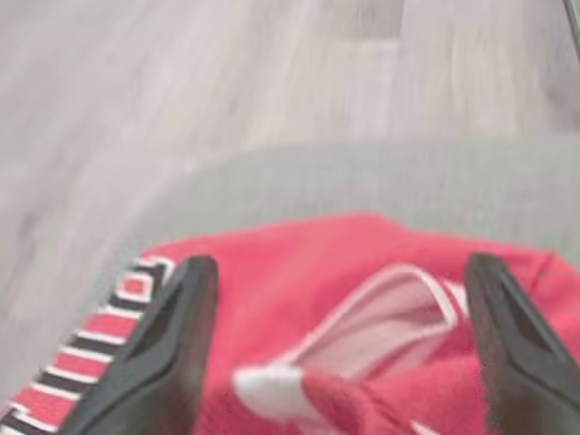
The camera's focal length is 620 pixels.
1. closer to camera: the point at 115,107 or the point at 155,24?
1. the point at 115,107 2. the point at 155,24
1.
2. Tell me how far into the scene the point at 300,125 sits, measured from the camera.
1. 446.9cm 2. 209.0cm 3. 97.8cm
3.
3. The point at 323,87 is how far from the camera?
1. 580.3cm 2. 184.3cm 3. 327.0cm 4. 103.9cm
4.
